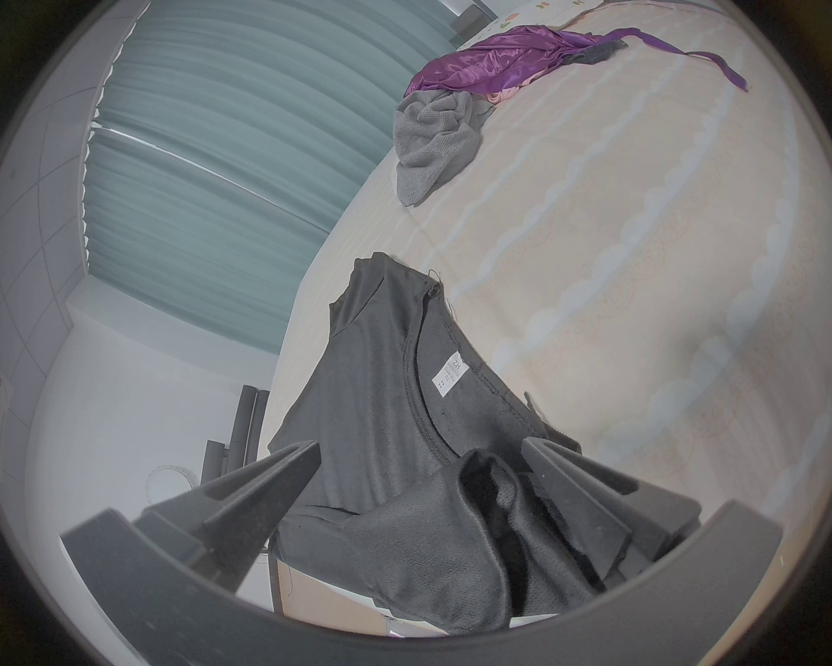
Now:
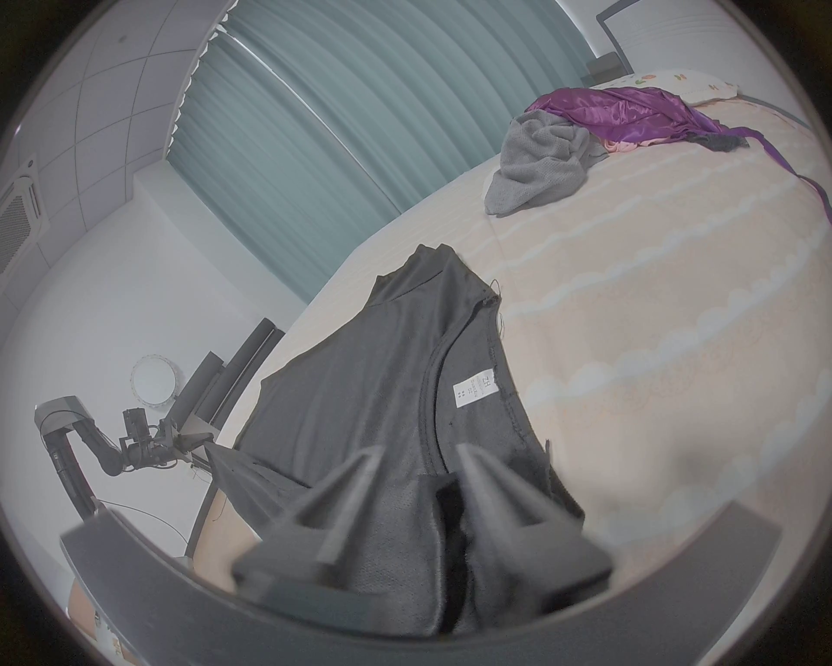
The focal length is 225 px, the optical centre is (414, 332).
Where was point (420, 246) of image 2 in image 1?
[357, 260]
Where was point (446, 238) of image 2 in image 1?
[376, 244]
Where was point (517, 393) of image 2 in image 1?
[485, 363]
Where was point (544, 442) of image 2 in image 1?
[522, 396]
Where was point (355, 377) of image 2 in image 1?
[348, 407]
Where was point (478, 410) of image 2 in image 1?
[459, 392]
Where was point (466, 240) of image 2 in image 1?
[394, 240]
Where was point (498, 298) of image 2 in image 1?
[440, 285]
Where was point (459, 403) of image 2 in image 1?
[443, 393]
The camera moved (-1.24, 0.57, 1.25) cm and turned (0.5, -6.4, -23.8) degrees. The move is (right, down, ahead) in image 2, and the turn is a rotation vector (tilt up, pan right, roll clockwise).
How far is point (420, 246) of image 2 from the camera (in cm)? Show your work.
Match in image 1: (357, 260)
Lens distortion: small
Corrected for the turn = (357, 260) rotated by (-0.5, 6.4, 23.8) degrees = (415, 252)
Shift in y = 252 − 246 = 6 px, too small to triangulate
Depth ≈ 42.5 cm
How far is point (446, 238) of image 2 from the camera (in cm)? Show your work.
Match in image 1: (376, 244)
Lens distortion: small
Corrected for the turn = (376, 244) rotated by (-0.5, 6.4, 23.8) degrees = (439, 244)
Shift in x = 439 − 446 = -7 px, too small to triangulate
Depth ≈ 40.5 cm
